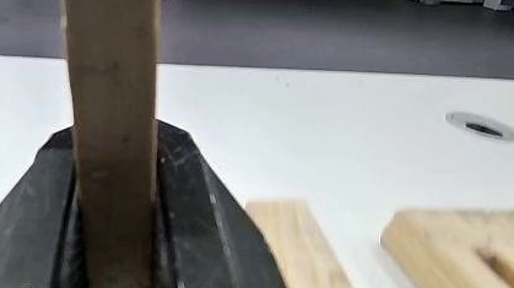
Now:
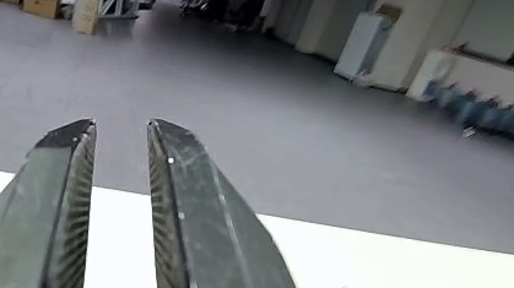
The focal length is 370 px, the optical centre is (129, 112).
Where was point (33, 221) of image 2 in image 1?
on the gripper
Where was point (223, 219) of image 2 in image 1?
on the gripper
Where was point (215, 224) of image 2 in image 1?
on the gripper
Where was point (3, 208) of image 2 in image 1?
on the gripper
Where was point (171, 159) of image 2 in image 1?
on the gripper
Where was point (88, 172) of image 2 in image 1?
on the gripper
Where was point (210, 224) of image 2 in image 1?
on the gripper
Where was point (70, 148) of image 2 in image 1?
on the gripper
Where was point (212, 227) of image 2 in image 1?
on the gripper
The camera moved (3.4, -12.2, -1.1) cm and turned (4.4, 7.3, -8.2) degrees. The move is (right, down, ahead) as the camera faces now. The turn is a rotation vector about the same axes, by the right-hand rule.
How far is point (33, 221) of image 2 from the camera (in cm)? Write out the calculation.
Same point in image 1: it moves with the camera, so can't triangulate
Depth ≈ 6.0 cm
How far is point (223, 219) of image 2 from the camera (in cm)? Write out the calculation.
Same point in image 1: it moves with the camera, so can't triangulate
Depth ≈ 6.1 cm
